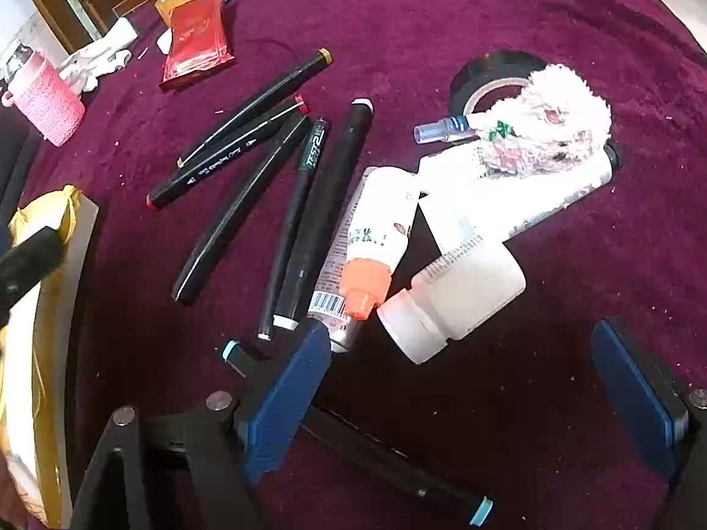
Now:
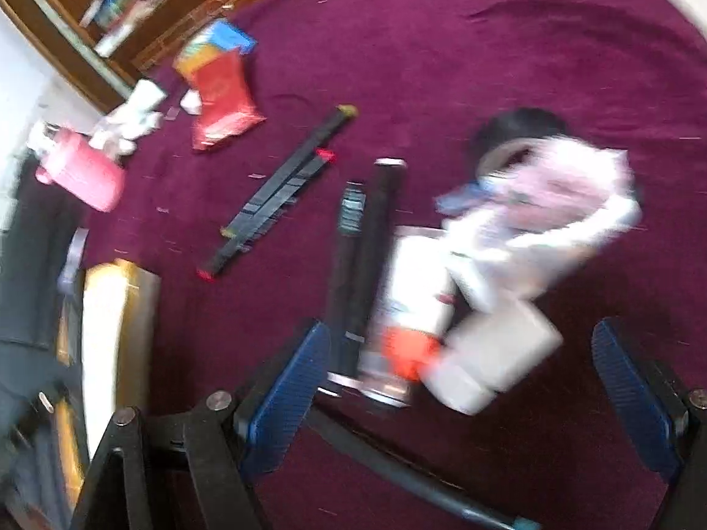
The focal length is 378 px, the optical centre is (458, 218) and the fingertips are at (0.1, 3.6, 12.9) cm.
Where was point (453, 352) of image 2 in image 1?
[412, 289]
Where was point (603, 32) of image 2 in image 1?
[593, 17]
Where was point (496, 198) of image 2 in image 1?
[474, 134]
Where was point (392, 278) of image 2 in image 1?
[354, 211]
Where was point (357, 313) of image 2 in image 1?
[311, 251]
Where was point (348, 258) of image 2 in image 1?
[307, 193]
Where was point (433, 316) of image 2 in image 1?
[392, 251]
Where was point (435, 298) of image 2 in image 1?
[395, 229]
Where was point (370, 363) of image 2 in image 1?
[318, 303]
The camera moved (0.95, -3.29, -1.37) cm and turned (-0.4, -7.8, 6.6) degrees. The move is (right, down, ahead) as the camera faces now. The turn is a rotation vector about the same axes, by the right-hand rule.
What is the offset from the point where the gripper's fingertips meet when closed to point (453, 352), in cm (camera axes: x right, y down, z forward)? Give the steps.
Match in image 1: (412, 289)
Lens distortion: small
With the camera's turn undone = (412, 289) rotated by (0.4, 7.8, -6.6) degrees = (472, 288)
Parallax in y = 288 - 352 = -64 px
Pixels from centre = 288 - 218 = 70 px
Depth = (focal length * move down - pixels from centre * move ahead) / parallax = (378 * (-3.29) - 70 * (-1.37)) / (-64) = (-1243.62 - (-95.9)) / (-64) = -1147.72 / (-64) = 17.9 cm
Right of the camera ≈ -0.2 cm
Down from the camera ≈ 6.6 cm
From the fingertips = (right, down, depth) - fingertips = (-0.2, 6.6, 17.9) - (0.1, 3.6, 12.9) = (-0.3, 3.0, 5.0) cm
Between the fingers? no
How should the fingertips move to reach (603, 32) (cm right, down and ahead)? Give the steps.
Match in image 1: (593, 17)
Lens distortion: too large to triangulate
Depth by eye ≈ 26.6 cm
Right of the camera ≈ 12.0 cm
Down from the camera ≈ -15.3 cm
From the fingertips = (right, down, depth) - fingertips = (12.0, -15.3, 26.6) - (0.1, 3.6, 12.9) = (11.9, -18.9, 13.7) cm
Between the fingers? no
